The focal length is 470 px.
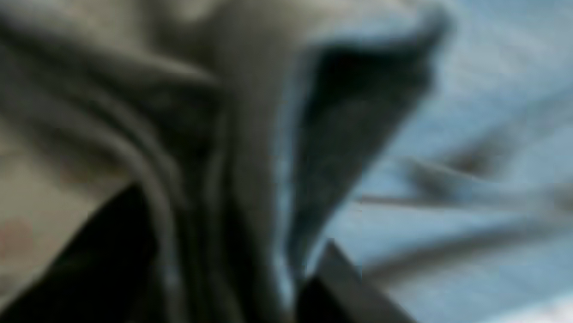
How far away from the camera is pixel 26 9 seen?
11.7 centimetres

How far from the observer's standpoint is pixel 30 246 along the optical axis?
0.135m

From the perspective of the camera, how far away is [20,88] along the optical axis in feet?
0.399

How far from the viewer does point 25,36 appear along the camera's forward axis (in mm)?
118

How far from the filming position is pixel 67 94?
0.402 ft

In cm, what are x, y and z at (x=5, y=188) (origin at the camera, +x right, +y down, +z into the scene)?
(-8.7, 0.8, 13.2)

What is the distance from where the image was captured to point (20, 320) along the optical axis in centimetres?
6.0

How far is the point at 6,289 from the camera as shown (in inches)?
5.16

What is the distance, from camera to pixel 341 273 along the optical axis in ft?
0.264
